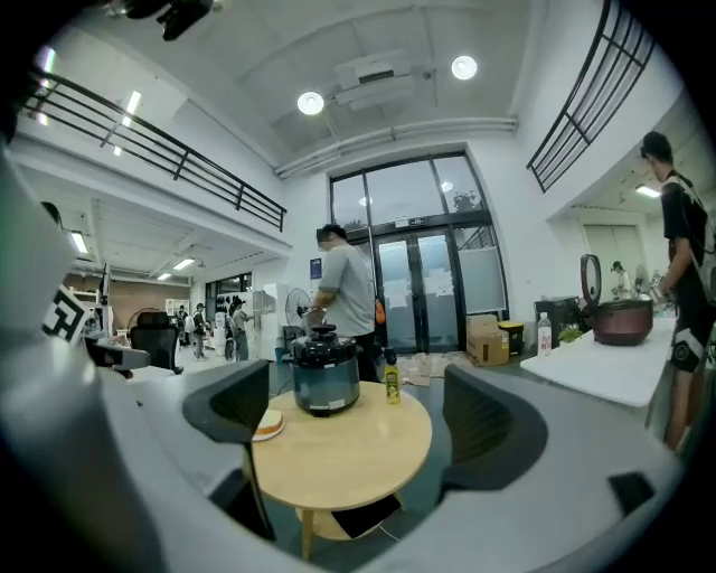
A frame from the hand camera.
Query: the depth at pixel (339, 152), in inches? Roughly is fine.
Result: Roughly 135 in.
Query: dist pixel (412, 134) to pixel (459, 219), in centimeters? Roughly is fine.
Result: 225 cm or so.
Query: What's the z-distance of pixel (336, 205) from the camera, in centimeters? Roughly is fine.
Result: Its depth is about 400 cm.
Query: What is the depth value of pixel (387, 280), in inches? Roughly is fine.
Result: 134 in from the camera.
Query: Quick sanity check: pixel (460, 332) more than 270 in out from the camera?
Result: No
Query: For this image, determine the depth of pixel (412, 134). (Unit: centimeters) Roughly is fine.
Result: It's roughly 301 cm from the lens.
